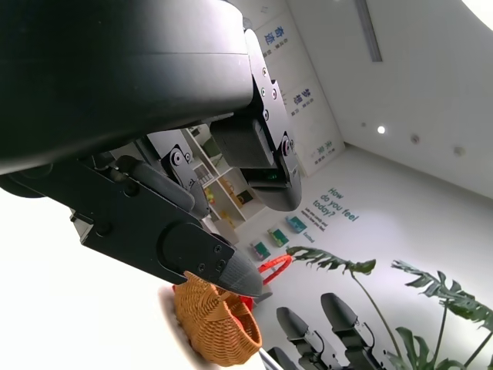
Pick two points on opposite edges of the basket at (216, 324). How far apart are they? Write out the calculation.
Actual size ≈ 10.9 cm
Opposite edges: (186, 333), (243, 302)
Size in the image = √((243 − 186)² + (333 − 302)²) = 65 px
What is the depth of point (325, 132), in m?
4.181
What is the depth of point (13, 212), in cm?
32.3
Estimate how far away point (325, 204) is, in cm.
375.0
